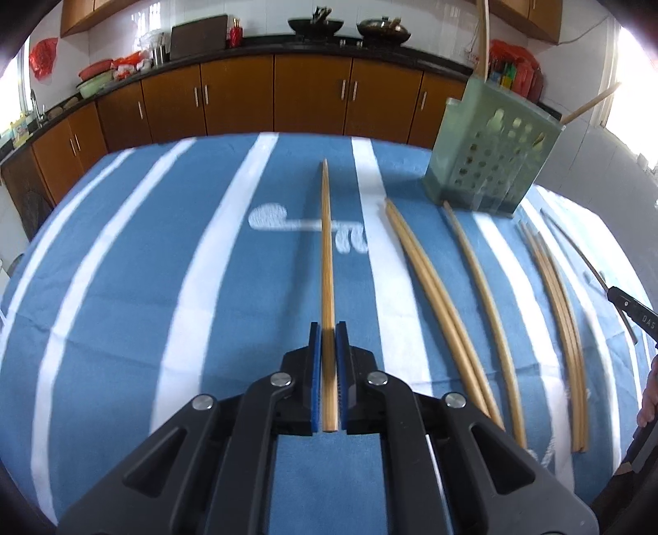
Q: From the camera's point of view, how much farther is the green perforated utensil holder at (491, 158) than the wooden chopstick at (326, 247)?
A: ~1.1 inches
Q: From the camera's point of view, how much farther is the spot at (228, 193) than the spot at (211, 399)?
A: ~6.2 inches
Q: From the camera's point of view, how much farther is the spot at (425, 143) than the spot at (262, 367)?
A: ~45.1 inches
Q: From the camera's point of view, how much farther is the spot at (355, 193) than the spot at (373, 372)?
A: ~6.2 inches
Q: What's the z-distance of the spot at (468, 121) from the camera?
A: ~6.6 inches
Q: Judging from the image, how far is the green perforated utensil holder at (491, 158) from the spot at (228, 193)?
A: ~10.3 inches
